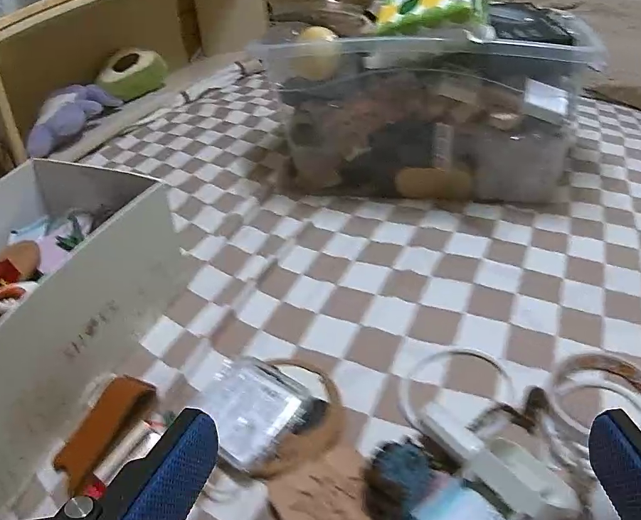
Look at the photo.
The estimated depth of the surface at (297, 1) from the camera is 42.4cm.
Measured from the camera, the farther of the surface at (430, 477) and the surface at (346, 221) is the surface at (346, 221).
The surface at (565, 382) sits 26.6cm from the camera.
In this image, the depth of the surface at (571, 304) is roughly 33.0cm.
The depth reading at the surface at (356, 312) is 37.0cm.
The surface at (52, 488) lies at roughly 25.6cm from the camera.
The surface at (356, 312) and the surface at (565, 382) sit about 17.9cm from each other.
